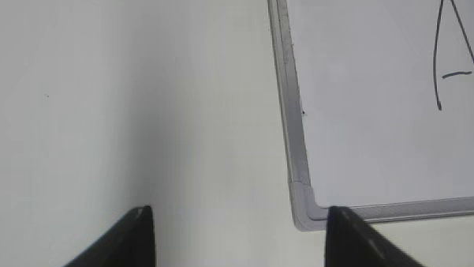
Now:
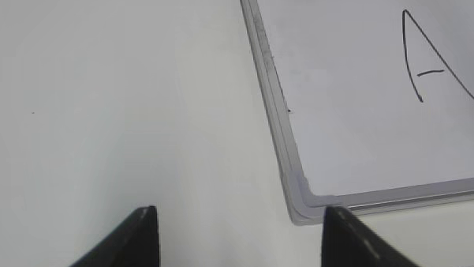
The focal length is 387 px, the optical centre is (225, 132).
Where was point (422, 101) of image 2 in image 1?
[440, 108]
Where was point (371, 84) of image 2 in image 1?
[391, 85]
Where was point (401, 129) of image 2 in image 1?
[412, 141]
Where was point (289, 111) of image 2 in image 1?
[303, 113]
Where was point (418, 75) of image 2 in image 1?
[443, 77]
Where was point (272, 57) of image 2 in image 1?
[292, 43]
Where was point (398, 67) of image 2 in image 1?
[424, 65]
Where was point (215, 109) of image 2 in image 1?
[230, 104]
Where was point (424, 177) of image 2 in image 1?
[424, 193]
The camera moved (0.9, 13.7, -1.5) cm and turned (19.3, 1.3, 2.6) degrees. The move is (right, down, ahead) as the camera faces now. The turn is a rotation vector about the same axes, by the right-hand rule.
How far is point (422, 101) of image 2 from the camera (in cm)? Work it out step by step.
In image 1: (440, 108)
Lens distortion: small
Corrected for the turn = (440, 108) rotated by (-19.3, -1.3, -2.6) degrees = (437, 231)
Disparity in y = 231 − 101 = 130 px
Pixels from centre = 231 − 132 = 99 px
Depth = (focal length × move down − pixels from centre × move ahead) ÷ disparity = (387 × 13.7 − 99 × (-1.5)) ÷ 130 = (5301.9 − (-148.5)) ÷ 130 = 5450.4 ÷ 130 = 41.9 cm
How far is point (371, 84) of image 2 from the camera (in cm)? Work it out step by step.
In image 1: (391, 85)
Lens distortion: small
Corrected for the turn = (391, 85) rotated by (-19.3, -1.3, -2.6) degrees = (383, 209)
Disparity in y = 209 − 84 = 125 px
Pixels from centre = 209 − 132 = 77 px
Depth = (focal length × move down − pixels from centre × move ahead) ÷ disparity = (387 × 13.7 − 77 × (-1.5)) ÷ 125 = (5301.9 − (-115.5)) ÷ 125 = 5417.4 ÷ 125 = 43.3 cm
